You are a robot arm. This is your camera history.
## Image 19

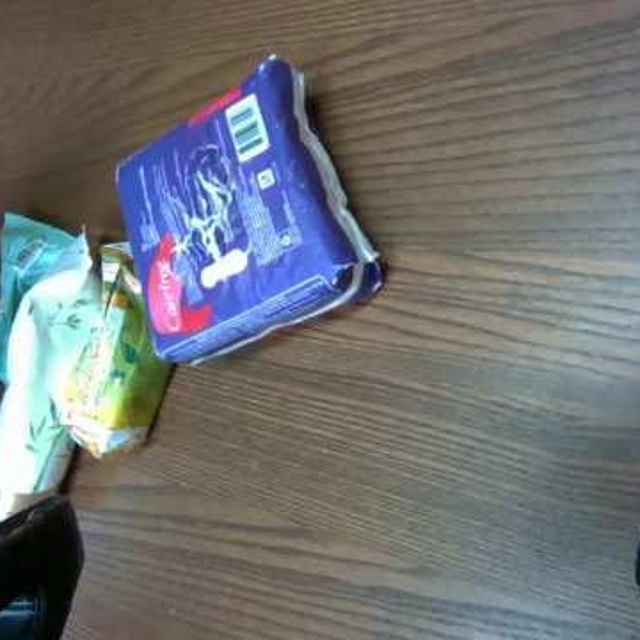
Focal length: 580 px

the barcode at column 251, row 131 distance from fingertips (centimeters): 24.1
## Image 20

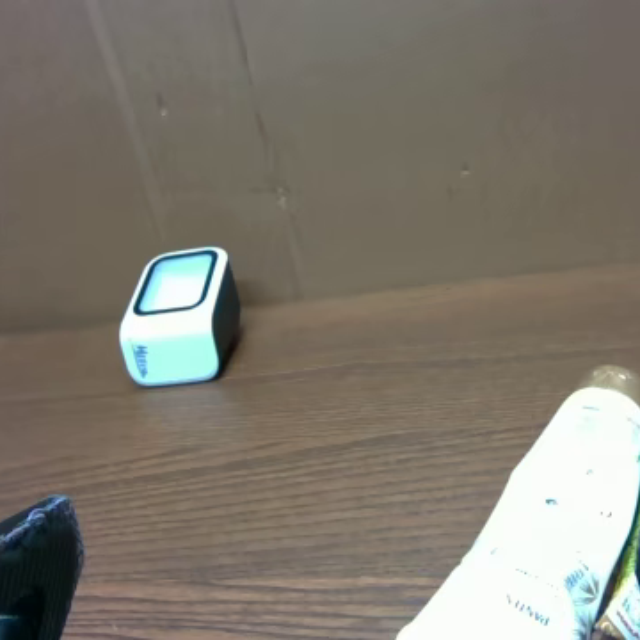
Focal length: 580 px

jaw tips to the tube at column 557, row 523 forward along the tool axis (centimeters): 13.3
